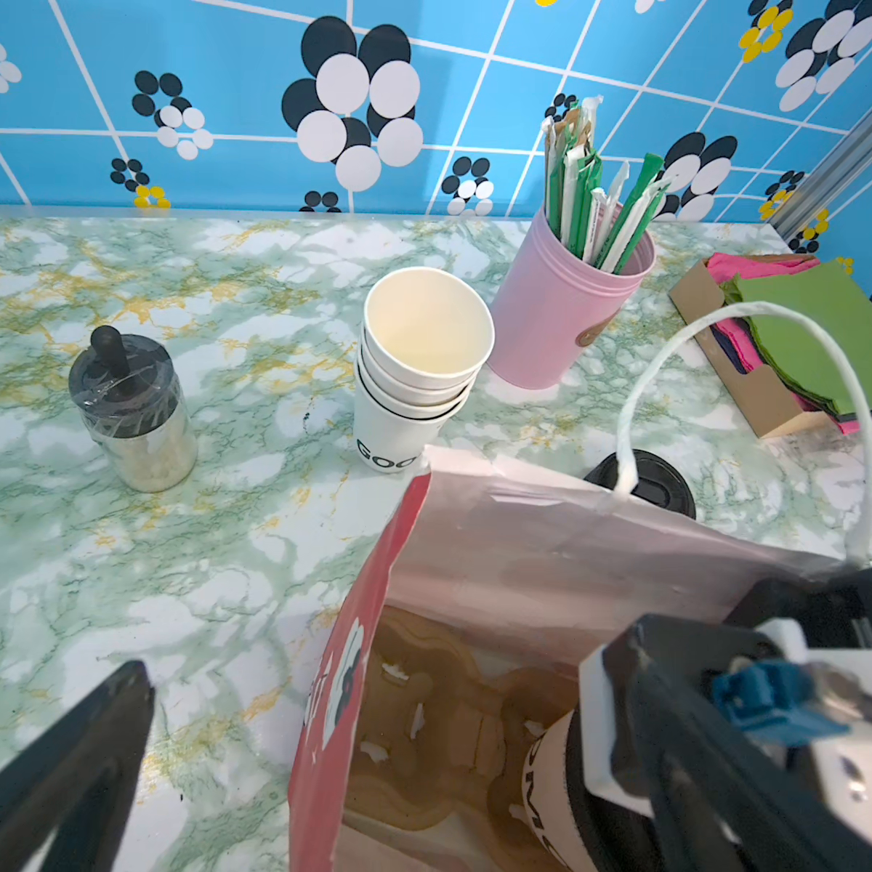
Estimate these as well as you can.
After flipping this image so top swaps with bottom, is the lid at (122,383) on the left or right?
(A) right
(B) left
(B)
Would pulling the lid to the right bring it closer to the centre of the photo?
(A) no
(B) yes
(B)
